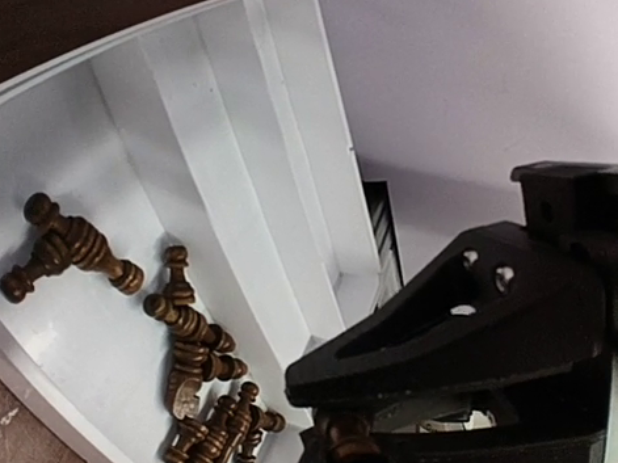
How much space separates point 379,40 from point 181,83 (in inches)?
10.62

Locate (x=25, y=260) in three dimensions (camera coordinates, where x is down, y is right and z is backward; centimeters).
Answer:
(1.0, -10.3, -13.8)

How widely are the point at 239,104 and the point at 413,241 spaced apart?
37.1cm

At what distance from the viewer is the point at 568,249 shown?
0.097m

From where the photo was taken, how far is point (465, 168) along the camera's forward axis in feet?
1.548

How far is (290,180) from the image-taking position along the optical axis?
0.874 ft

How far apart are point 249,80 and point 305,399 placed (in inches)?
7.19

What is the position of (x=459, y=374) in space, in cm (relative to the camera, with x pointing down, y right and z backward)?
(3.3, 3.4, -9.3)

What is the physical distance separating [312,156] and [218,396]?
0.192 meters

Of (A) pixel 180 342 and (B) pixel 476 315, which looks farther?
(A) pixel 180 342

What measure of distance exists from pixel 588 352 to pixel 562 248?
1.12 inches

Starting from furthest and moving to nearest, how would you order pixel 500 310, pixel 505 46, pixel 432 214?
pixel 432 214, pixel 505 46, pixel 500 310

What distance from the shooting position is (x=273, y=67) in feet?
0.975

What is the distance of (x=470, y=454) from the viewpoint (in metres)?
0.100

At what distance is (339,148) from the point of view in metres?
0.331

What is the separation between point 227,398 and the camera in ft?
0.756

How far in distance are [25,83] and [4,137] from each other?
0.041 m

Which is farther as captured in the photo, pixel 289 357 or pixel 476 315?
pixel 289 357

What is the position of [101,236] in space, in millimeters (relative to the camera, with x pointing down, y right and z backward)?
(2, -78, -155)

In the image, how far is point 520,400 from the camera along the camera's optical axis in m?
0.115

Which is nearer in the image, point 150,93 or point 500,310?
point 500,310

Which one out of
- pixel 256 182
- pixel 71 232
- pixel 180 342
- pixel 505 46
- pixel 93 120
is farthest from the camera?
pixel 505 46

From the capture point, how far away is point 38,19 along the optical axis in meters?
0.139
